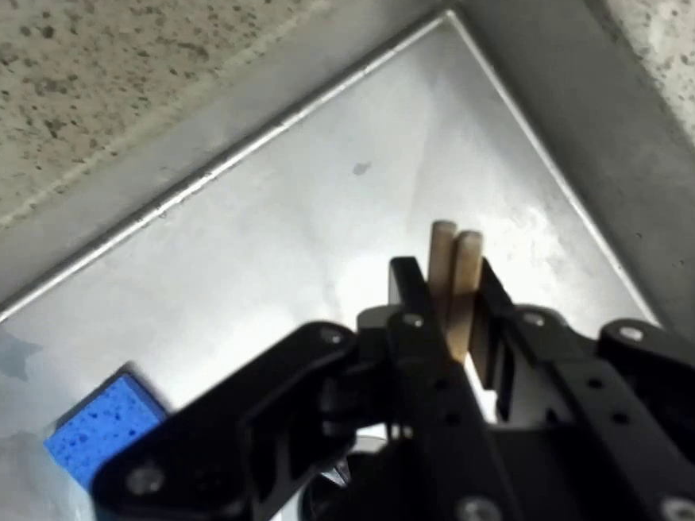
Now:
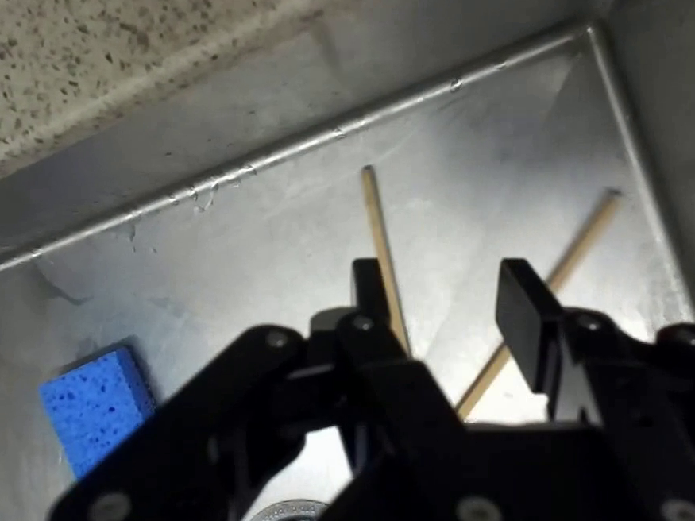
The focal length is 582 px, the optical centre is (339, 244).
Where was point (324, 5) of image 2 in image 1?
[333, 4]
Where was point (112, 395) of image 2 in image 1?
[129, 419]
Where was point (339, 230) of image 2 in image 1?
[303, 206]
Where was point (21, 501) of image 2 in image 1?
out of view
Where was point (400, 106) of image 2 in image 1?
[327, 95]
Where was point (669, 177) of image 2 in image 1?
[534, 99]
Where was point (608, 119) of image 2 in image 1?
[479, 72]
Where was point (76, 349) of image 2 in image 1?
[71, 396]
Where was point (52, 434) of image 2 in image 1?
[63, 491]
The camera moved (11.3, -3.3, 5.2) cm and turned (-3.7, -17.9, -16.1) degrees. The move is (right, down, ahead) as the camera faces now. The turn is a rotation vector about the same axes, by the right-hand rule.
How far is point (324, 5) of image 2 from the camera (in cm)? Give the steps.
In image 1: (333, 4)
Lens distortion: small
Corrected for the turn = (333, 4) rotated by (3.7, 17.9, 16.1) degrees = (602, -23)
Disparity in x = 602 - 324 = 278 px
Pixels from centre = 602 - 339 = 263 px
Depth = (focal length · move right - pixels from centre · move ahead) / disparity = (582 · 11.3 - 263 · 5.2) / 278 = (6576.6 - 1367.6) / 278 = 5209 / 278 = 18.7 cm
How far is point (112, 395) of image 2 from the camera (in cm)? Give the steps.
In image 1: (129, 419)
Lens distortion: small
Corrected for the turn = (129, 419) rotated by (3.7, 17.9, 16.1) degrees = (287, 333)
Disparity in x = 287 - 112 = 175 px
Pixels from centre = 287 - 339 = -52 px
Depth = (focal length · move right - pixels from centre · move ahead) / disparity = (582 · 11.3 - (-52) · 5.2) / 175 = (6576.6 - (-270.4)) / 175 = 6847 / 175 = 39.1 cm
